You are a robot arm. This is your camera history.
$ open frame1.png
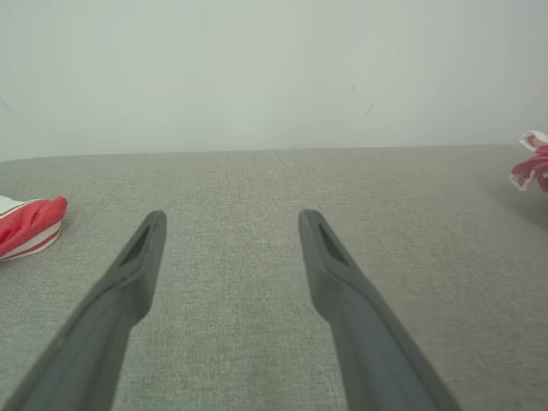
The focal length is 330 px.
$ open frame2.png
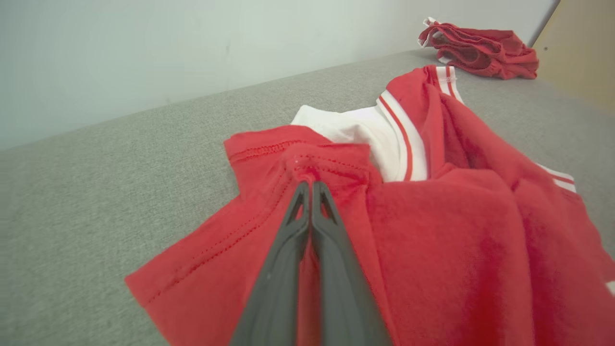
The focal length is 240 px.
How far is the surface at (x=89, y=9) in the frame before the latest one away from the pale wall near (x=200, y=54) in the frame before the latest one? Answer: Roughly 162 millimetres in a straight line.
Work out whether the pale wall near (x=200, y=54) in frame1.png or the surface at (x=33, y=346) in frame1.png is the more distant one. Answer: the pale wall near (x=200, y=54) in frame1.png
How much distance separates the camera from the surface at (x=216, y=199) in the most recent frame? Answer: 155 millimetres, roughly.
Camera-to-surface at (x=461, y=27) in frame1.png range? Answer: About 530 millimetres.
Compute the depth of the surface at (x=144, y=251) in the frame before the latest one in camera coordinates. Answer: 86 millimetres.
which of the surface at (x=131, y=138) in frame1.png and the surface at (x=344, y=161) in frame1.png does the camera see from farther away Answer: The surface at (x=131, y=138) in frame1.png, it's more distant.
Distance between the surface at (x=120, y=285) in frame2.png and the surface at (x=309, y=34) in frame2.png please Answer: I'd say 500 millimetres.
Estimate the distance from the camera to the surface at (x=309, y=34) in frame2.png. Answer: Approximately 460 millimetres.
